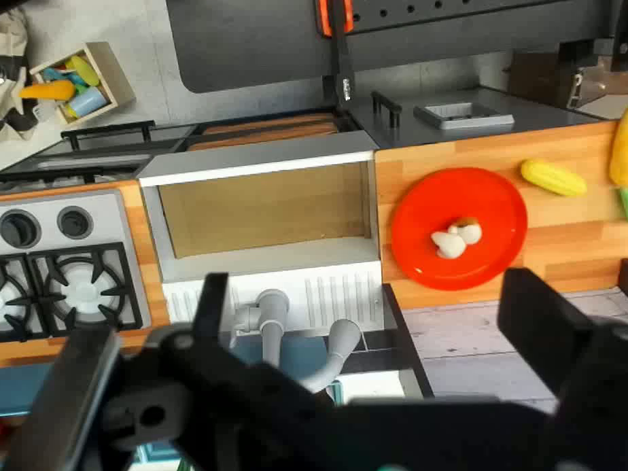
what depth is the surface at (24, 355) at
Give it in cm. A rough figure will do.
77 cm
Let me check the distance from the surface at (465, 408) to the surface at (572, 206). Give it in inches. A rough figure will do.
28 in
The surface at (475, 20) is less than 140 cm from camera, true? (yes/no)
yes
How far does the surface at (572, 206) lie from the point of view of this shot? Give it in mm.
723 mm
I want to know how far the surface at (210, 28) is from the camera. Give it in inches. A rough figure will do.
25 in
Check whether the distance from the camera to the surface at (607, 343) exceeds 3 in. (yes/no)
yes
